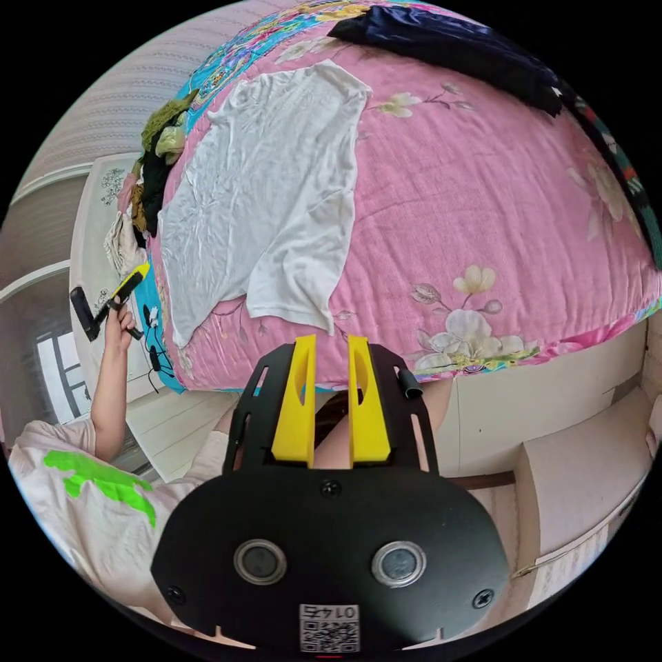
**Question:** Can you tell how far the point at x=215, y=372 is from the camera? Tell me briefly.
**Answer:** Close to 499 mm.

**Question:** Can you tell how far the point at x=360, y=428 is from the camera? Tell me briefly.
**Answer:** Close to 67 mm.

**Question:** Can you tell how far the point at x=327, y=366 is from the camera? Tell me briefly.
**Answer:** Close to 302 mm.

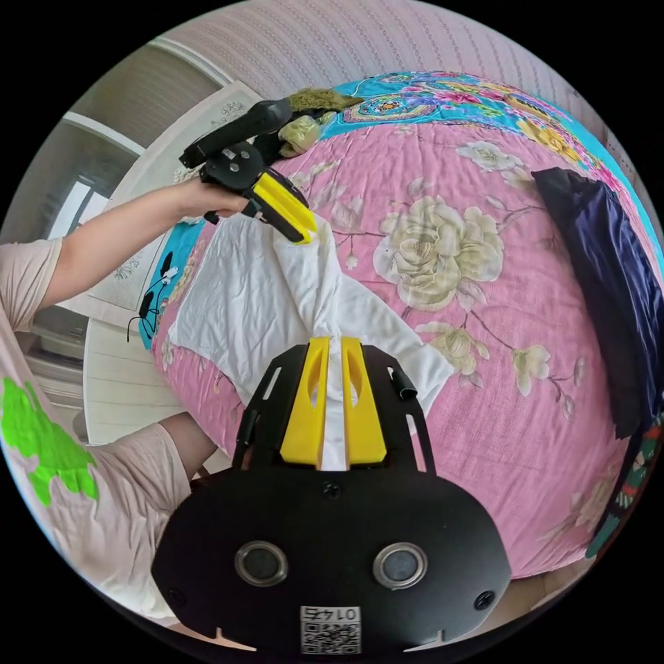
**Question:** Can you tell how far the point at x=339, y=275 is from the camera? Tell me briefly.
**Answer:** Close to 282 mm.

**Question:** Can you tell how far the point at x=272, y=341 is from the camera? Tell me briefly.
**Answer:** Close to 314 mm.

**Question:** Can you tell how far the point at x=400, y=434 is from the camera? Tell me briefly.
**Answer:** Close to 64 mm.

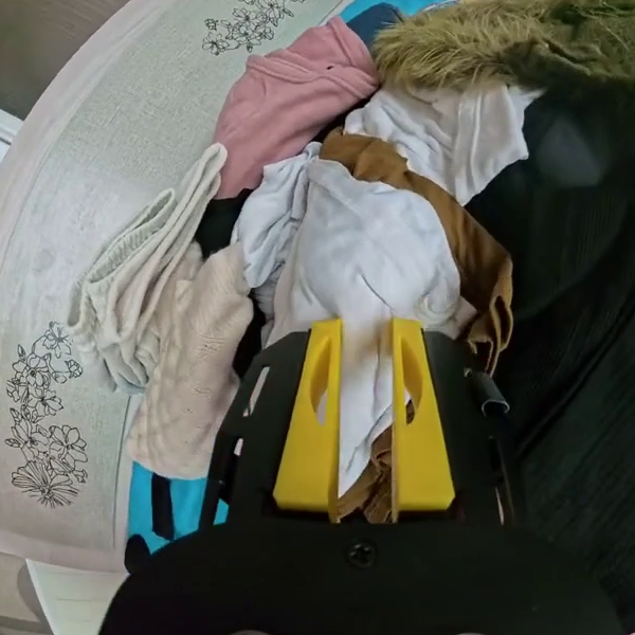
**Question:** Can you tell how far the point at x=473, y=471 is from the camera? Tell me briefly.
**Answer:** Close to 58 mm.

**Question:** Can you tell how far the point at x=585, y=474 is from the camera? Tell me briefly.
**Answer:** Close to 95 mm.

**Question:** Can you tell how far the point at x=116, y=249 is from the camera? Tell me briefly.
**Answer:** Close to 260 mm.

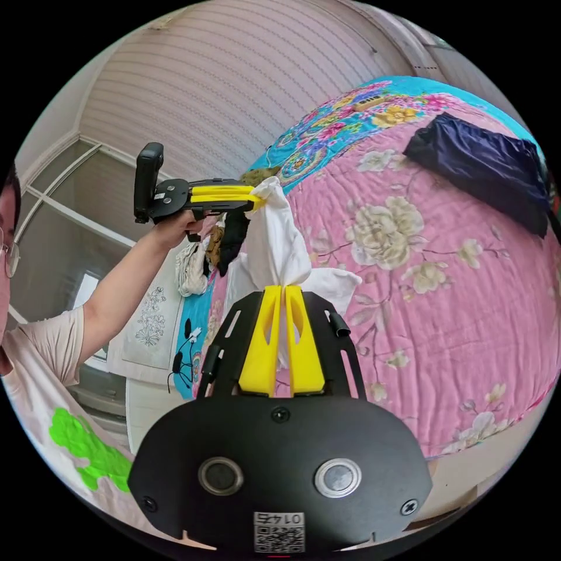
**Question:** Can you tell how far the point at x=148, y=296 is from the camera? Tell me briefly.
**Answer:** Close to 1027 mm.

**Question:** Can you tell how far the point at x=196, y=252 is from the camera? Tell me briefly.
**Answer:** Close to 1010 mm.

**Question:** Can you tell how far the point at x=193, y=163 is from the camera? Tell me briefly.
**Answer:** Close to 1413 mm.

